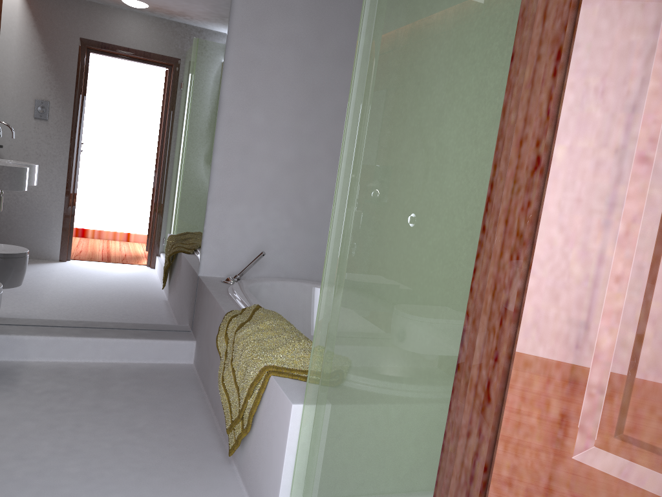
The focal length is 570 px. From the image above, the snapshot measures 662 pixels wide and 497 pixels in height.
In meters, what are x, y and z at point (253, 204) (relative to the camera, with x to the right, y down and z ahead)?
(-0.45, -0.25, 3.29)

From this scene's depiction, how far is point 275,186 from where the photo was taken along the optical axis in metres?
3.32

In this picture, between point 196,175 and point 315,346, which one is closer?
point 315,346

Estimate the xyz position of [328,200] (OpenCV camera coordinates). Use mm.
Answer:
(-18, -286, 3449)

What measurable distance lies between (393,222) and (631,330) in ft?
2.40

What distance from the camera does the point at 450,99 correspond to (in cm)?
112

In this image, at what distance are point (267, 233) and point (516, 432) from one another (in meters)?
2.76

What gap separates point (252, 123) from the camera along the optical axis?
10.5 ft

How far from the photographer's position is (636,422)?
0.58m

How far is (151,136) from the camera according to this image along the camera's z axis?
301 cm

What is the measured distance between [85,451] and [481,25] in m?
1.92

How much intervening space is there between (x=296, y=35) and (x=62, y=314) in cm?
197

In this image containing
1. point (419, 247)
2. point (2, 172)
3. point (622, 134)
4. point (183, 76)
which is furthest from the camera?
point (183, 76)

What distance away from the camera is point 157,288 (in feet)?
10.3

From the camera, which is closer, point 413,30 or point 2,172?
point 413,30

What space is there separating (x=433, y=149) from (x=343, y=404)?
26.7 inches

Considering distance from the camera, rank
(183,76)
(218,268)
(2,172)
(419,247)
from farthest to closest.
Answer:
1. (218,268)
2. (183,76)
3. (2,172)
4. (419,247)

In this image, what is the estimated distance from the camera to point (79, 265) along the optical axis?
2.98 m

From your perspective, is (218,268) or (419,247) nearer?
(419,247)

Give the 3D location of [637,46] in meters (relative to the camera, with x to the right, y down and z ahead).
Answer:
(0.31, -0.21, 0.58)

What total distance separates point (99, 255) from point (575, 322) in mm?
2810

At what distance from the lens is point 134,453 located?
82.6 inches

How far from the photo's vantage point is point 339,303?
1.52 metres
